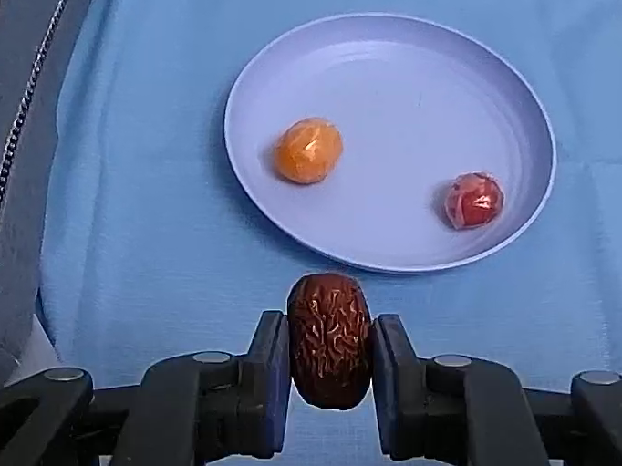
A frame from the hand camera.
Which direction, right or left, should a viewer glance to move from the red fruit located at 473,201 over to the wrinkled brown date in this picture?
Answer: Left.
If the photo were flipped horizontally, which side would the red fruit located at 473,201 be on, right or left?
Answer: Left.
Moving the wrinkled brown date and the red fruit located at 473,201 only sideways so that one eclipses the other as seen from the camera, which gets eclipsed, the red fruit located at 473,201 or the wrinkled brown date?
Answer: The red fruit.
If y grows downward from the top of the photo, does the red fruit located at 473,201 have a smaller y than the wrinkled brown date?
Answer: Yes.
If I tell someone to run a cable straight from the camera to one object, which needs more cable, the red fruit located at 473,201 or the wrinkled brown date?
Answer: The red fruit.
